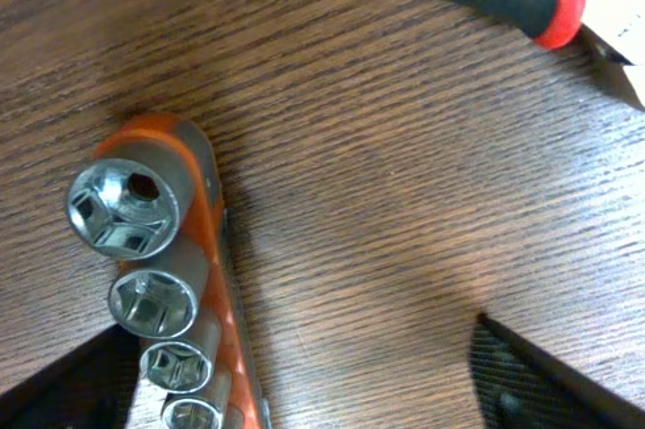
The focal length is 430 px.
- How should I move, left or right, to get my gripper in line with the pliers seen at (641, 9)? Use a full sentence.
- To bring the tool in line with the pliers seen at (641, 9), nudge it right.
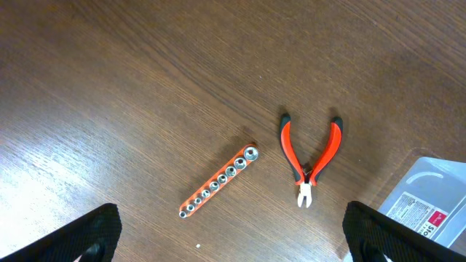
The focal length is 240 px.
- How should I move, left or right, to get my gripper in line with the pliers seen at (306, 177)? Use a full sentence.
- To bring the tool in line with the pliers seen at (306, 177), nudge it right.
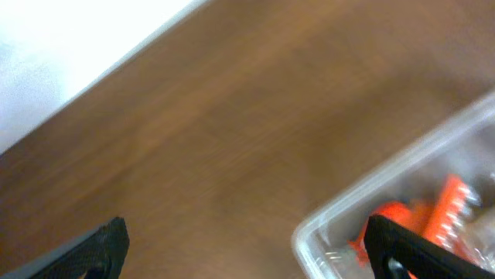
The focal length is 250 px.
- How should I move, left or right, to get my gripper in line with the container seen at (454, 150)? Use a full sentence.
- To bring the tool in line with the container seen at (454, 150), nudge it right.
